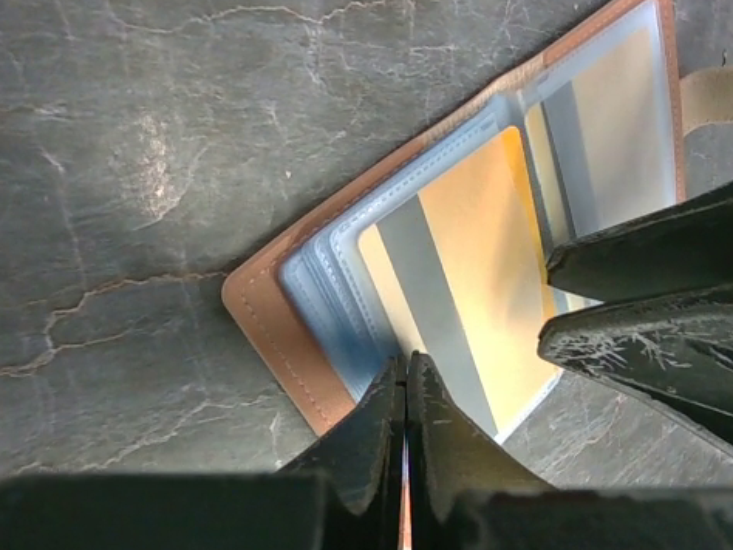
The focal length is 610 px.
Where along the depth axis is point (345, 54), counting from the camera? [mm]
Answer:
129
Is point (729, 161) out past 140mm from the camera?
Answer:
Yep
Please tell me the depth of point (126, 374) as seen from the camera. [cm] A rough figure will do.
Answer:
12
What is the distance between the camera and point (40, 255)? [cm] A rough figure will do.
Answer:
11
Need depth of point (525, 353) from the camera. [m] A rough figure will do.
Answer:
0.18
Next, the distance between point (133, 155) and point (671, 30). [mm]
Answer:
169
